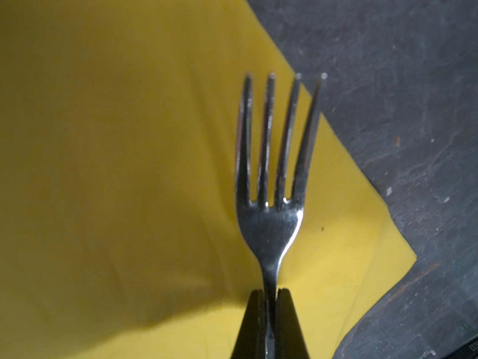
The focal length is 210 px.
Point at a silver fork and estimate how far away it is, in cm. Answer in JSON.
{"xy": [268, 224], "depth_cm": 7.9}
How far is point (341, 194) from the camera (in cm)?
9.6
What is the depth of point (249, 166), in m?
0.073
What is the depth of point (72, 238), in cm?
6.6
